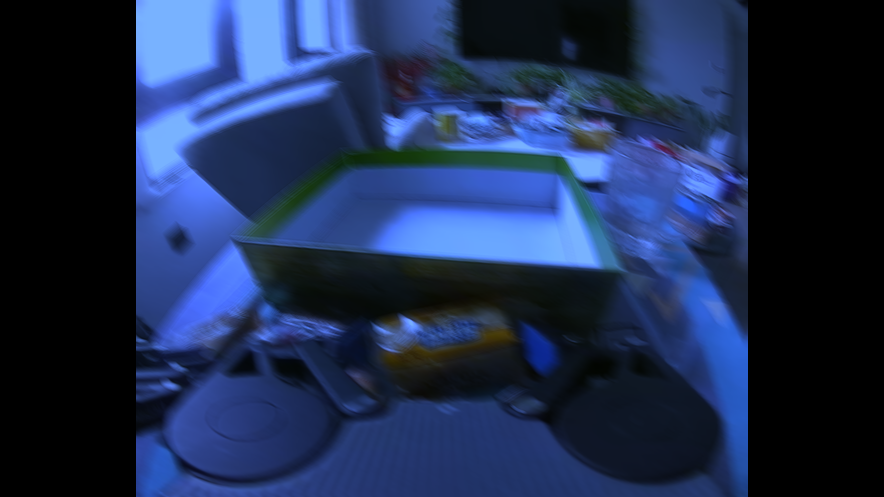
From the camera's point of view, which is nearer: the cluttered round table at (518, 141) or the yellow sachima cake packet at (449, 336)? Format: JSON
{"answer": "yellow sachima cake packet"}

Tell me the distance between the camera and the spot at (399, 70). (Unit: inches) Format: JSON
{"answer_in": 79.1}

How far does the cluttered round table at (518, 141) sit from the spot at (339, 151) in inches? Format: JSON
{"answer_in": 24.1}

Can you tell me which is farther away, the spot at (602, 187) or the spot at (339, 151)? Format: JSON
{"answer": "spot at (602, 187)"}

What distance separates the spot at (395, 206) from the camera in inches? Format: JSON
{"answer_in": 13.6}

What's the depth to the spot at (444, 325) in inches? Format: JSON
{"answer_in": 5.5}

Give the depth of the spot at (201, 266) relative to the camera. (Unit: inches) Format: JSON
{"answer_in": 34.0}

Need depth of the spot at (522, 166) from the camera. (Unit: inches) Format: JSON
{"answer_in": 12.2}

